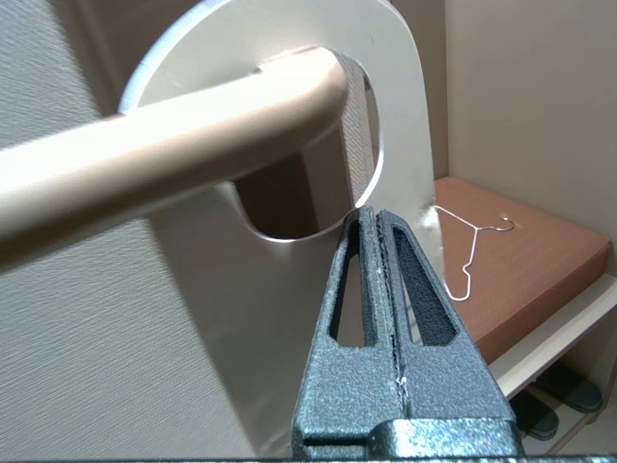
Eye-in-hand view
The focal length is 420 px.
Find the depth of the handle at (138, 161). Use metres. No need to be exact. About 0.06 metres
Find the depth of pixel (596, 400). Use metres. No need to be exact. About 0.91 metres
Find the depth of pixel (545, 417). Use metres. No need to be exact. About 0.89 metres
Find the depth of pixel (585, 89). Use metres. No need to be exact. About 0.69 metres
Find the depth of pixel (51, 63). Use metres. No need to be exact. About 0.12 metres
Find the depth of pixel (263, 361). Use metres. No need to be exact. About 0.19 metres
